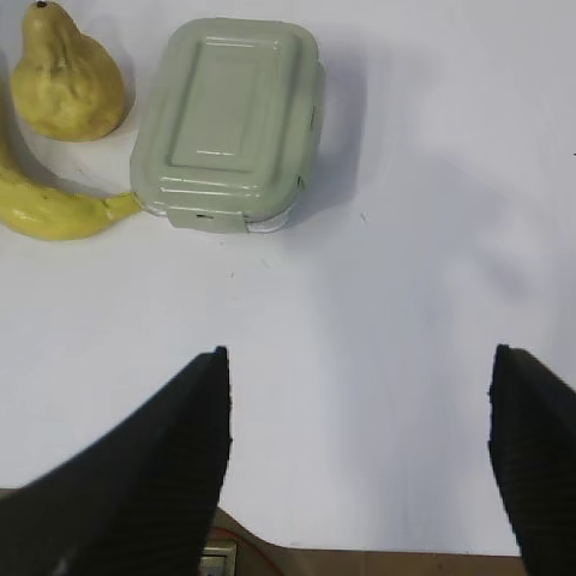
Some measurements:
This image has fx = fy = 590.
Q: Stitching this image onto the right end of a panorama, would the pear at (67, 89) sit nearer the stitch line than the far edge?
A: yes
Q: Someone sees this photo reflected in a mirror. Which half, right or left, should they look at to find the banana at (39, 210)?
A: right
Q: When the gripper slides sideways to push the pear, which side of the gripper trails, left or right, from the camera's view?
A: right
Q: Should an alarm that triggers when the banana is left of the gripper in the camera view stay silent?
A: no
